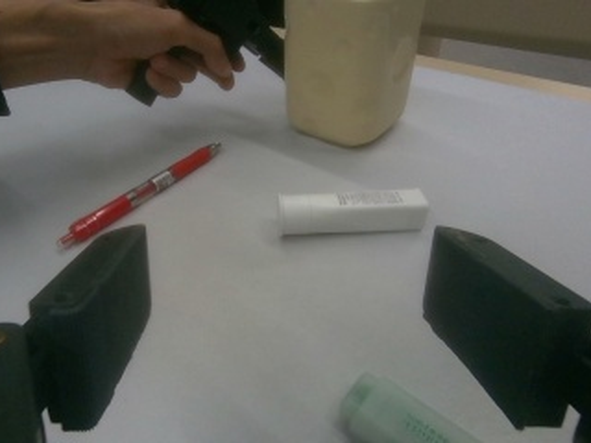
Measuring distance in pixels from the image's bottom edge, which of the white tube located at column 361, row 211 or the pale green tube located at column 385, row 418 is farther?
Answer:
The white tube.
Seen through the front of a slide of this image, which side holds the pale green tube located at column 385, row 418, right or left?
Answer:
Right.
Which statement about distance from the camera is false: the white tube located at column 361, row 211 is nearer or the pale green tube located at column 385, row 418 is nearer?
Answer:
The white tube is nearer.
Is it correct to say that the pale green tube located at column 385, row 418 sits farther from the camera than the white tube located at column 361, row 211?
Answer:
No.
